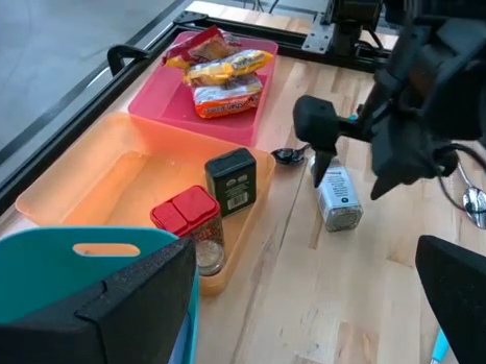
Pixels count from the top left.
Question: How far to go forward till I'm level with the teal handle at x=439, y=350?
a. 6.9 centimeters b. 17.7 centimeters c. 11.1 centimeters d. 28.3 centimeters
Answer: b. 17.7 centimeters

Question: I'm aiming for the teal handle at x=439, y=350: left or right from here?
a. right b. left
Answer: a. right

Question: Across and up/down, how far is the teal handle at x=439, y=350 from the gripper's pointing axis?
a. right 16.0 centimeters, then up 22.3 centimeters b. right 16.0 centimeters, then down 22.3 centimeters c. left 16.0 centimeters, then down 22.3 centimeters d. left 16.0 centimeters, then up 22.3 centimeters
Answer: b. right 16.0 centimeters, then down 22.3 centimeters

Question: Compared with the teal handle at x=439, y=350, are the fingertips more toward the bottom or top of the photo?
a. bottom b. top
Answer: b. top

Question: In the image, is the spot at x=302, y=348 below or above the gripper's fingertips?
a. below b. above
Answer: a. below

